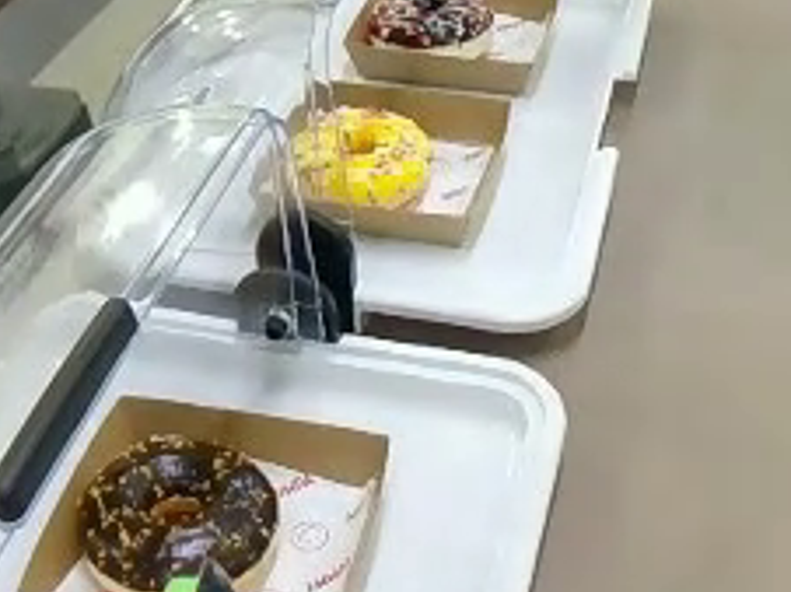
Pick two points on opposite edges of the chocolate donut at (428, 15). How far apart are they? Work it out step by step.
Real size ≈ 9.2 cm
Opposite edges: (369, 15), (491, 15)
Size in the image = 491 - 369 = 122 px
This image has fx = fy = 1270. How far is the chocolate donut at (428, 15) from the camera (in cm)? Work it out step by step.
Depth = focal length * real size / size in the image = 1270 * 9.2 / 122 = 95.8 cm
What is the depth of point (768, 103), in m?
0.911
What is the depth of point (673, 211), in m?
0.800
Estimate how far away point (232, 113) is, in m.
0.550
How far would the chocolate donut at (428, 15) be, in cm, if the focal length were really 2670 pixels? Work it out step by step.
Depth = focal length * real size / size in the image = 2670 * 9.2 / 122 = 201.3 cm
